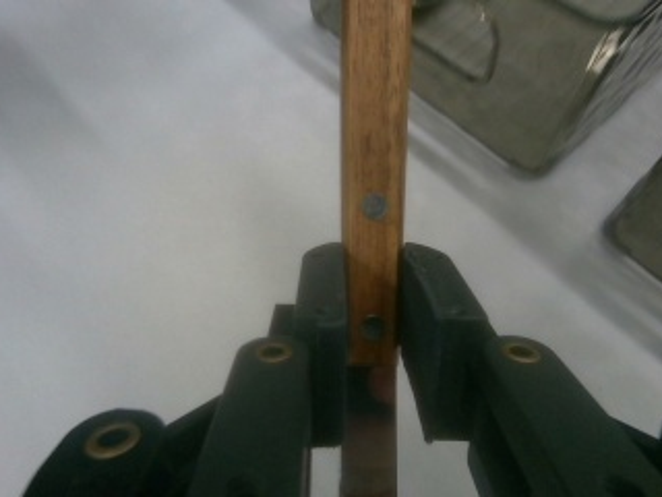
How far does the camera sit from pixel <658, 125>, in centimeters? 19.3 cm.
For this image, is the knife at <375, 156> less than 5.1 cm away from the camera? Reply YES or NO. NO.
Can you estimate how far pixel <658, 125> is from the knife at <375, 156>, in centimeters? 17.7 cm.
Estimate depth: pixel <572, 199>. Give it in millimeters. 184 mm.
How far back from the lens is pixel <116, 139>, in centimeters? 22.4 cm.
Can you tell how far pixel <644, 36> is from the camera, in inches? 5.4 in.
